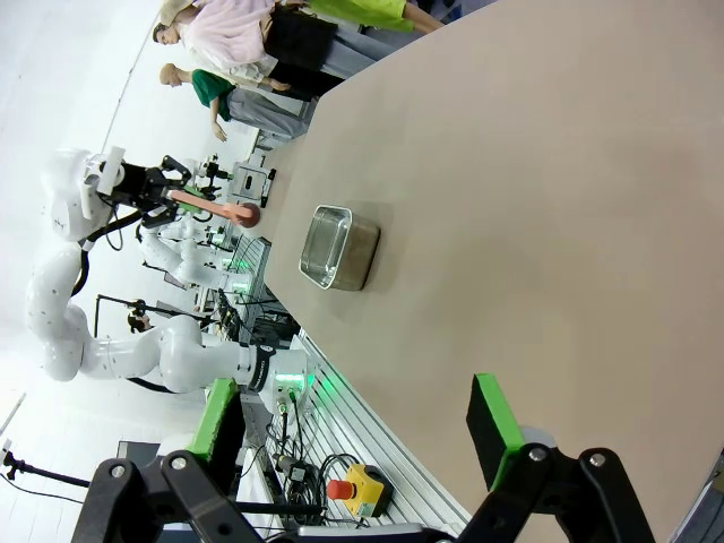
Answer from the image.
Operator: Which has the larger depth value, the point at (149, 102) or the point at (25, 441)?
Robot: the point at (149, 102)
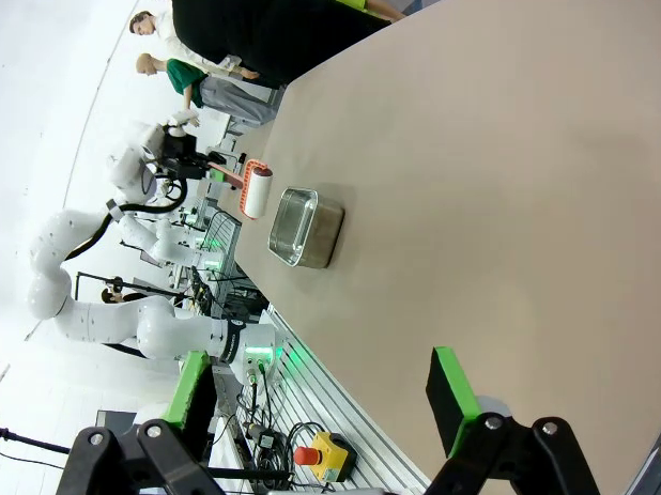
Operator: Which has the larger depth value, the point at (442, 340) or the point at (5, 220)?
Robot: the point at (5, 220)
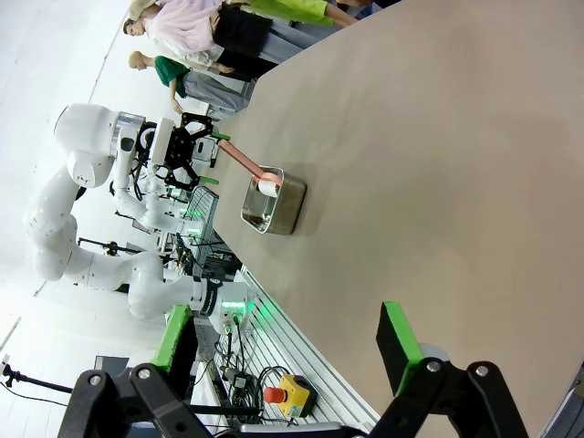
Operator: Which has the larger depth value, the point at (234, 104) or the point at (264, 285)?
Robot: the point at (234, 104)
